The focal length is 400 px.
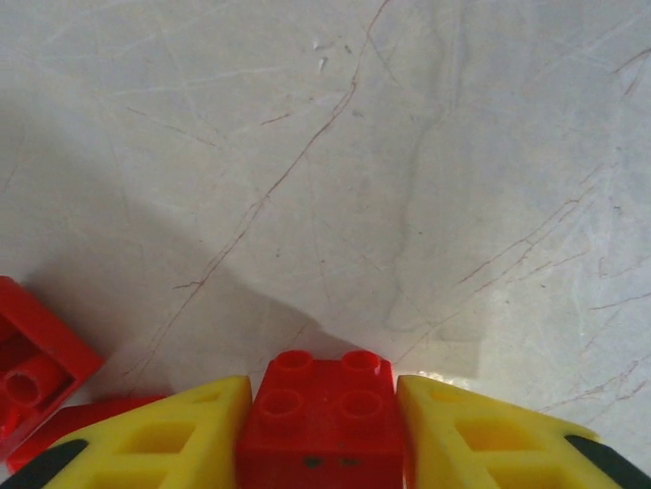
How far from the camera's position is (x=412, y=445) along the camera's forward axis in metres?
0.079

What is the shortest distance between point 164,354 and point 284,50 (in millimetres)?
82

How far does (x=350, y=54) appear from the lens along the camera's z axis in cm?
8.4

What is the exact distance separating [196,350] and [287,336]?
0.025 m

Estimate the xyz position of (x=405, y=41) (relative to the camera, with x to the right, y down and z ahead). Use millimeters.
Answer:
(18, -42, 82)

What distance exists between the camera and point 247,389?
0.086 meters

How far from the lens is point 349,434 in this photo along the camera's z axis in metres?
0.075

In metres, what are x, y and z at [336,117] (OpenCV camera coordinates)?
(0.004, -0.028, 0.087)

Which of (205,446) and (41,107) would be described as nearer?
(205,446)

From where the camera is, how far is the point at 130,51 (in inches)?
3.45

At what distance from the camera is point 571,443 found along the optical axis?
0.061 m

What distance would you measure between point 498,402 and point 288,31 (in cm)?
8.5

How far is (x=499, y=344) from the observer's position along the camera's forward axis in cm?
9.8

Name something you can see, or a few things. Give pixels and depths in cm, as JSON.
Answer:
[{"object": "red brick", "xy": [323, 418], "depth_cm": 8.0}]

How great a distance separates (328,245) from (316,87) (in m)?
0.035

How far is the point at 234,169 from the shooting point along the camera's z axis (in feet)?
0.304

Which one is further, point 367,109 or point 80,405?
point 80,405

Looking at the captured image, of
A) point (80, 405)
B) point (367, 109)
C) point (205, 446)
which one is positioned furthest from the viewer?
point (80, 405)
